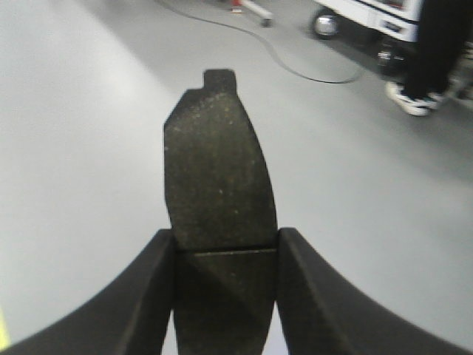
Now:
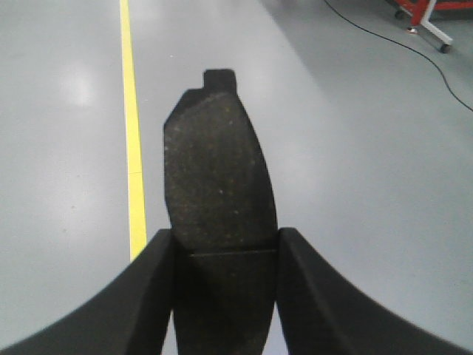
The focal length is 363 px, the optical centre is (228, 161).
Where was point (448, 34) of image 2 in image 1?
[267, 8]
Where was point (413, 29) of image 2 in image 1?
[235, 10]
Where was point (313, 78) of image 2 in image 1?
[153, 75]
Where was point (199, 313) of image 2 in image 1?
moved
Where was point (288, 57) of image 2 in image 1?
[123, 58]
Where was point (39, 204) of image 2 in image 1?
out of view
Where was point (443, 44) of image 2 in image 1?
[264, 19]
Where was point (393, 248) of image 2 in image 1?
hidden
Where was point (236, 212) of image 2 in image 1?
moved
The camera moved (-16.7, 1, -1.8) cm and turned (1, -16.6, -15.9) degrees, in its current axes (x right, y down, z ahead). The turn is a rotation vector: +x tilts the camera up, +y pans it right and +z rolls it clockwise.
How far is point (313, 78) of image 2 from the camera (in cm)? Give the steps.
Same point in image 1: (153, 75)
Lens distortion: small
Without the rotation = (153, 75) rotated by (-1, 16.6, 15.9) degrees = (283, 80)
Disparity in x = 283 - 313 = -30 px
Pixels from centre = 283 - 228 = 55 px
Depth = (focal length · move right - pixels from centre · move ahead) / disparity = (363 · (-16.7) - 55 · (-1.8)) / (-30) = (-6062.1 - (-99)) / (-30) = -5963.1 / (-30) = 198.8 cm
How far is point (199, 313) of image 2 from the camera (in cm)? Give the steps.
Same point in image 1: it moved, so can't triangulate
Estimated depth ≈ 12.5 cm
